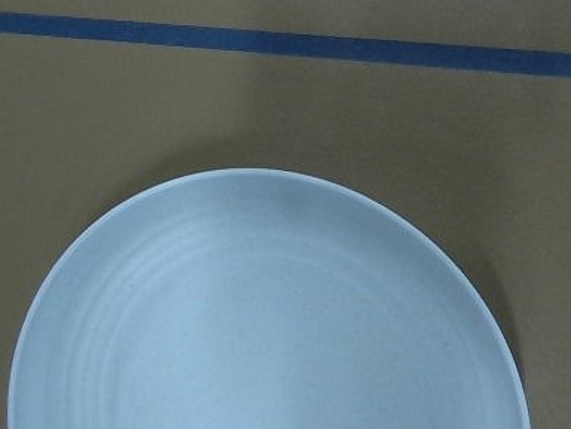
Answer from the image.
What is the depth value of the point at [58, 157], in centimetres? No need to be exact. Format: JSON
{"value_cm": 34}

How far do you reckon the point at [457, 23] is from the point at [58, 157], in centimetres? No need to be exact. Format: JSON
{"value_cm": 20}

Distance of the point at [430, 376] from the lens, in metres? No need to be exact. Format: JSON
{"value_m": 0.30}

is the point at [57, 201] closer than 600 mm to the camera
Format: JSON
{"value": true}

